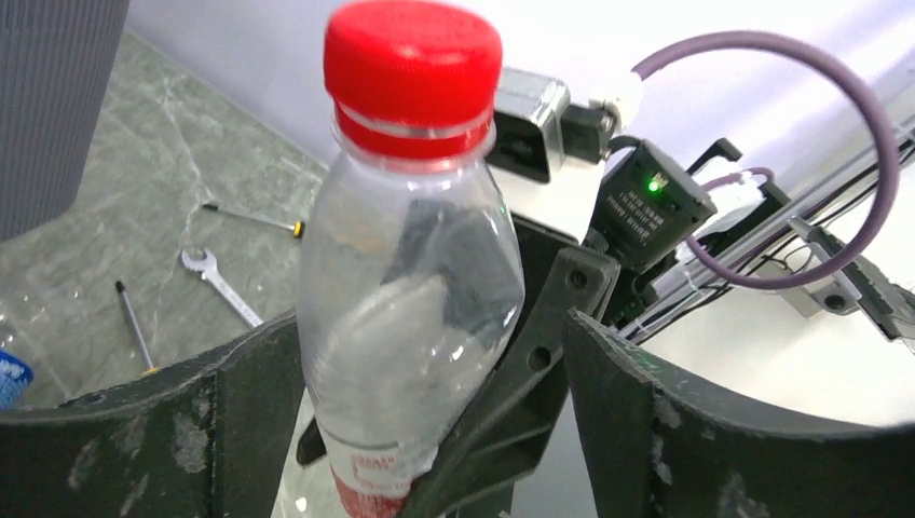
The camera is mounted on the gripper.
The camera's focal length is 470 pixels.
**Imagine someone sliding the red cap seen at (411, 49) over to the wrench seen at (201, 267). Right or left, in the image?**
left

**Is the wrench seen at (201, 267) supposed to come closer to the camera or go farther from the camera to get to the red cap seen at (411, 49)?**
closer

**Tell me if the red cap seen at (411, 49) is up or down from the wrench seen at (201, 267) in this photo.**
up

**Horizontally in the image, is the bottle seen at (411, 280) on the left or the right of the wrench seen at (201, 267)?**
right

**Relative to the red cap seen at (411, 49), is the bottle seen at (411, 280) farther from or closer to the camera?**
farther

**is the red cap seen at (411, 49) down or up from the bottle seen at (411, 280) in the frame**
up

